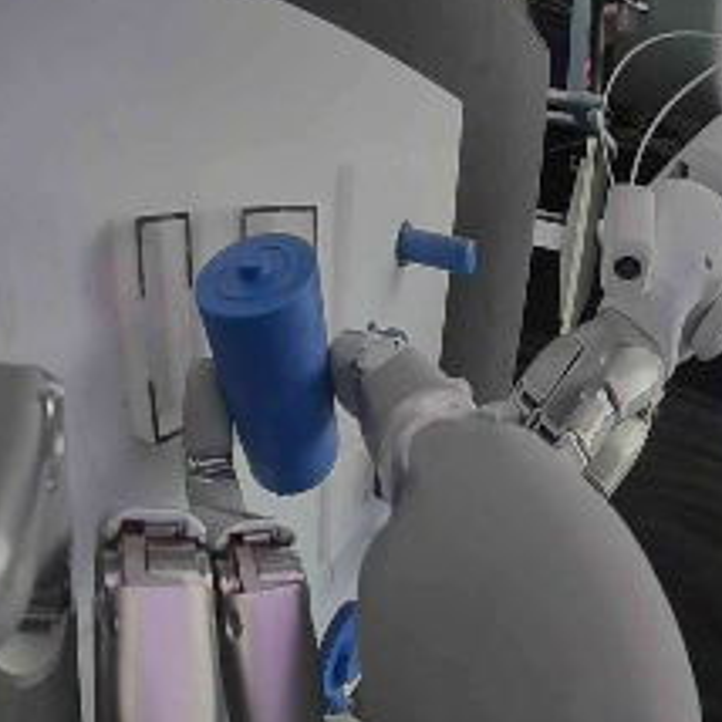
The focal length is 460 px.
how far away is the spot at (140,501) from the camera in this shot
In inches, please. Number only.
5.5

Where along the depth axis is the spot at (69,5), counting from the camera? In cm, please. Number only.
9.5

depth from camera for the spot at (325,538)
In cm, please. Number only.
25.0

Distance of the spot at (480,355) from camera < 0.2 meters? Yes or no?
No.

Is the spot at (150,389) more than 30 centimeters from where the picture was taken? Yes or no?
No.

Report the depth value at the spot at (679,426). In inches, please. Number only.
77.5

